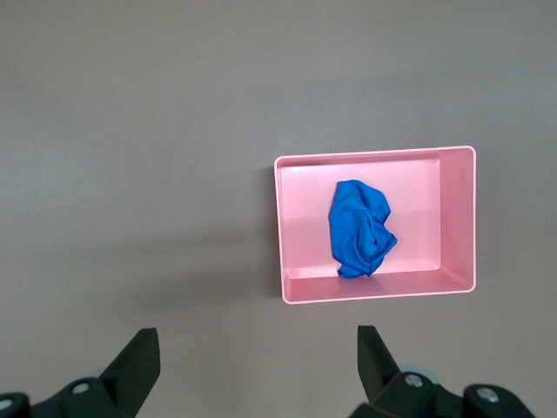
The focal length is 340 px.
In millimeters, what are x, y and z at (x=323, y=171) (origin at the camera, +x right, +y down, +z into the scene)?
(79, -71, 622)

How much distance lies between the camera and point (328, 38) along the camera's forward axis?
0.590m

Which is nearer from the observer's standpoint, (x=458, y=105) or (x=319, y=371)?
(x=458, y=105)

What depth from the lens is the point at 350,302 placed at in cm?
64.5

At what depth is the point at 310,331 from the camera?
0.651 m

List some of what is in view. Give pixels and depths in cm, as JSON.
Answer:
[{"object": "blue cloth", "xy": [361, 228], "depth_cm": 59.5}, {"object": "pink bin", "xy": [373, 295], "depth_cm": 54.6}]

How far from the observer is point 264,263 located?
25.01 inches

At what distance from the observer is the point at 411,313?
2.126ft

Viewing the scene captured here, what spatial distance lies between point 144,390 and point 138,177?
0.540 m

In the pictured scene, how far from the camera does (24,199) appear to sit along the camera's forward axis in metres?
0.618

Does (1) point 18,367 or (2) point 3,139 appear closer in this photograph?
(2) point 3,139

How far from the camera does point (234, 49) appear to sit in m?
0.591

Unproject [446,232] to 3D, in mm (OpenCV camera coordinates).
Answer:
(303, 40, 614)

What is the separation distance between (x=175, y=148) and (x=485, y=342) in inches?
27.62

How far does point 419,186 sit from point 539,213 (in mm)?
234

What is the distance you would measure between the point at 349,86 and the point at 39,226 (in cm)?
62.7

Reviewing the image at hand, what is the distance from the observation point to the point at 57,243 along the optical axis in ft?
2.059
